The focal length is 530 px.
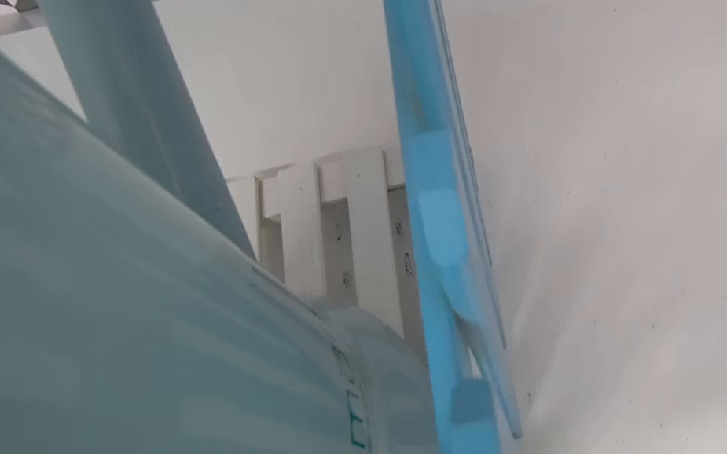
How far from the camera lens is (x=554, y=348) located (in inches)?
8.88

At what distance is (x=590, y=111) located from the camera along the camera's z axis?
273mm

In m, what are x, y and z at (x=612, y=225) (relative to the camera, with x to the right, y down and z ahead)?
(0.121, -0.001, 0.244)

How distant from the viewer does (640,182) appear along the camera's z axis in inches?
9.82

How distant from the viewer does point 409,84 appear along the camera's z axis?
7.9 cm

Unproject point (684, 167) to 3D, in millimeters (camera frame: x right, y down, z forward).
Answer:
(158, -27, 247)

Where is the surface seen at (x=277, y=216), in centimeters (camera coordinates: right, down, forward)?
(-4.2, -0.3, 28.8)

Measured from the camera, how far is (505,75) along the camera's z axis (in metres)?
0.296

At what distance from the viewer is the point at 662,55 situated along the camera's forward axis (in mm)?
277

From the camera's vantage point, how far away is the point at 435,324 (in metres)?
0.073

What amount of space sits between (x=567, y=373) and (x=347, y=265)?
0.116 metres

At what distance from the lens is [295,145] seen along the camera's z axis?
307mm

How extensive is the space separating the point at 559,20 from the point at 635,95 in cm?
6.1

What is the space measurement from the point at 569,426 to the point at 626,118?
0.151m

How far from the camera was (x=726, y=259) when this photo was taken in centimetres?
22.3
